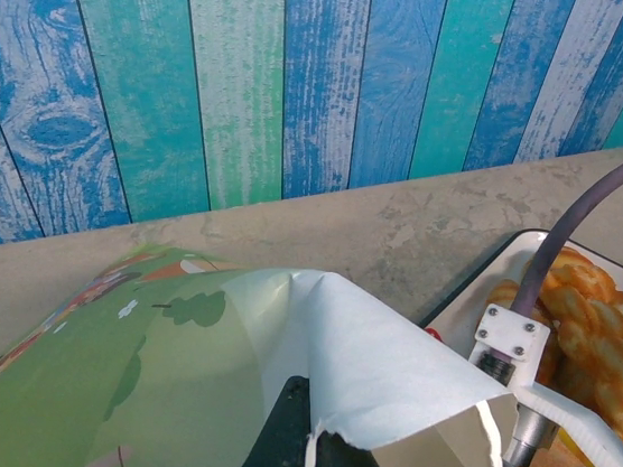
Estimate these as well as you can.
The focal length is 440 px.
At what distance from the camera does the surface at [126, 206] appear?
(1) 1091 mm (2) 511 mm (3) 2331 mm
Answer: 2
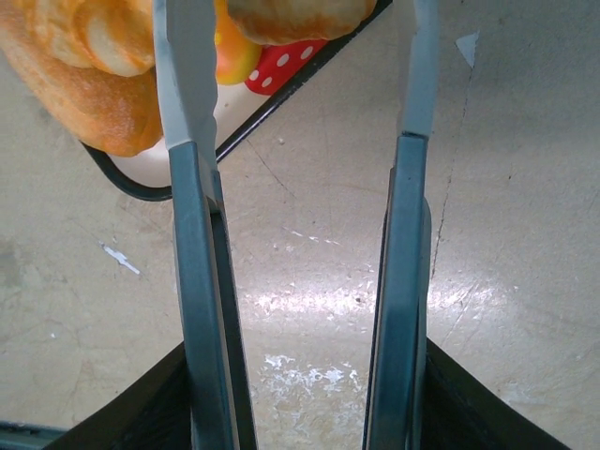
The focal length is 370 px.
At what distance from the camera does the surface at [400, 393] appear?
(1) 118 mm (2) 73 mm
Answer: 2
